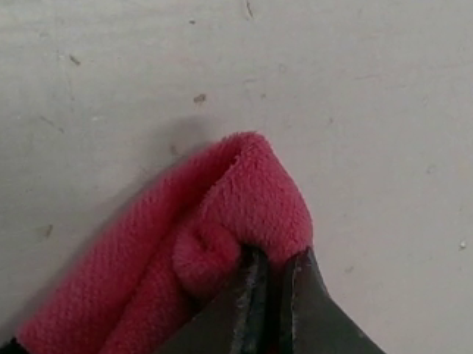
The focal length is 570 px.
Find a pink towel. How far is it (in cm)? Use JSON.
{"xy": [163, 259], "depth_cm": 14.0}
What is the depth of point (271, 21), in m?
0.17
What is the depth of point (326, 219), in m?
0.18
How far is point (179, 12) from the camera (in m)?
0.15
